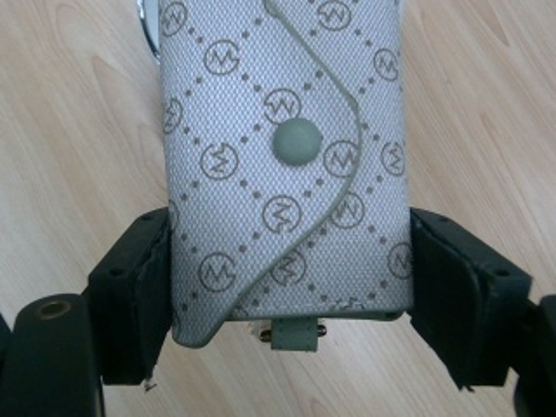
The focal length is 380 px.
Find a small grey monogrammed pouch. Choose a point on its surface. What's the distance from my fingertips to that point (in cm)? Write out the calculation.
Where the fingertips would meet: pixel (288, 230), depth ~ 11.2 cm
Small grey monogrammed pouch: pixel (285, 157), depth ~ 8.1 cm
Forward = object depth - fingertip depth = 8.1 - 11.2 = -3.1 cm
Right of the fingertips ~ -0.3 cm
Down from the fingertips ~ -1.7 cm
Straight-line distance = sqrt(forward**2 + right**2 + down**2) = sqrt((-3.1)**2 + (-0.3)**2 + (-1.7)**2) = 3.5 cm
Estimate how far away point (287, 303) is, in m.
0.082
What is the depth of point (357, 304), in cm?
8.3
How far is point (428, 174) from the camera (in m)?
0.276
